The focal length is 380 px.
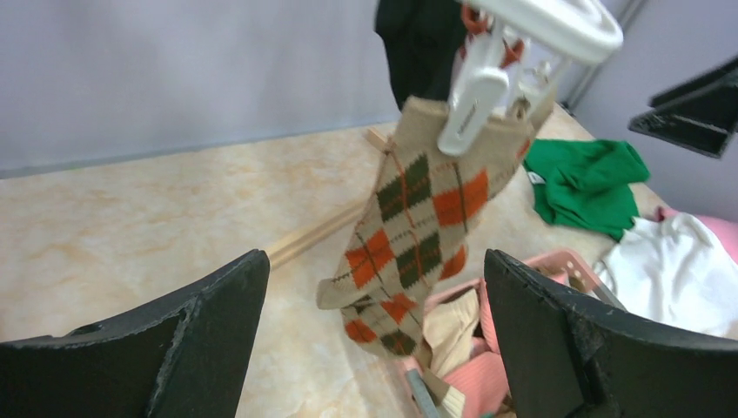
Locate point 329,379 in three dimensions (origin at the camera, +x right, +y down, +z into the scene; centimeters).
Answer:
(-5.4, 20.1, 44.2)

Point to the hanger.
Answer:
[557,19]

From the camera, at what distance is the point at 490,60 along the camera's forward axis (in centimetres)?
15.8

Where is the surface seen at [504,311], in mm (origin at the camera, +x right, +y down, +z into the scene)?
(43, 34, 125)

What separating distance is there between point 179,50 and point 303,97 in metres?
0.208

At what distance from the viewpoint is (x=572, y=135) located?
2.792 ft

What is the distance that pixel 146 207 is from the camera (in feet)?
1.820

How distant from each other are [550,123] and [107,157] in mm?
894

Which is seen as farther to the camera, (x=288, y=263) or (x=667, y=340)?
(x=288, y=263)

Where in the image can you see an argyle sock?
(419, 219)

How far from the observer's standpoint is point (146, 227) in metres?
0.533

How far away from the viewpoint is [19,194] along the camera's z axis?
53.5 centimetres

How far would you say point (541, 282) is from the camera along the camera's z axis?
0.104m

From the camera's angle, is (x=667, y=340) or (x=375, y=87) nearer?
(x=667, y=340)

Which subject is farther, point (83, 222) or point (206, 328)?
point (83, 222)

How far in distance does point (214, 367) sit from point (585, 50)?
0.164 m

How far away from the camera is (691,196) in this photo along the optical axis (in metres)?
0.772

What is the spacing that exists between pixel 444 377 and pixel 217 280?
0.388 metres

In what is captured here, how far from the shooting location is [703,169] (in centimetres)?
74.3
